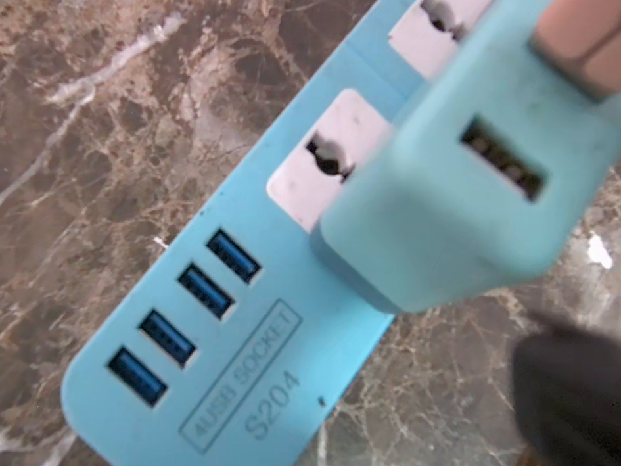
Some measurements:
Question: Where along the depth axis is the light-blue plastic power strip at (242, 400), counting from the camera?
Answer: 9.1 centimetres

Question: How far are point (186, 144) and the light-blue plastic power strip at (242, 400) from each other?
Answer: 7.2 centimetres

Question: What's the depth to point (186, 144)?
Answer: 12.8 centimetres

Question: Based on this photo, what's the distance between point (392, 426) and point (294, 378)?
Answer: 5.2 centimetres

Question: Judging by depth only, is point (102, 68) nearer to the viewer than point (294, 378)? (Y/N)
Answer: N

Question: please estimate depth for point (526, 190)
Answer: 6.1 centimetres

Question: What's the depth of point (392, 426) in this frame?
Answer: 13.3 centimetres

